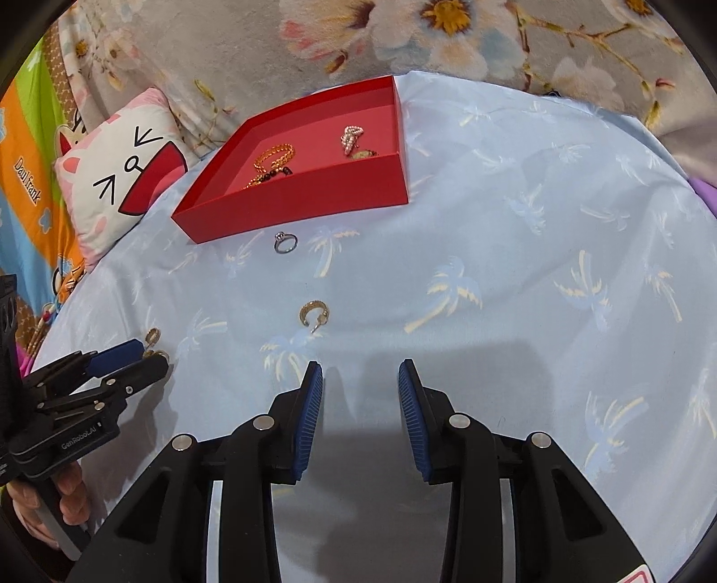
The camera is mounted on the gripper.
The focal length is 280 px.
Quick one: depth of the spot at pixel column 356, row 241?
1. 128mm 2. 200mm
2.
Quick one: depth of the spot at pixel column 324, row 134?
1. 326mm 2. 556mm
1.
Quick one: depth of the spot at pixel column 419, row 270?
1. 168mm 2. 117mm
1.
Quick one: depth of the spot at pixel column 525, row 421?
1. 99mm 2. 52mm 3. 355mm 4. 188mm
1.
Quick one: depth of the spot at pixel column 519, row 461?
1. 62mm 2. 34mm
1.
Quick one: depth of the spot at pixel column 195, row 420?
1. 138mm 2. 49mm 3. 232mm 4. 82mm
1.
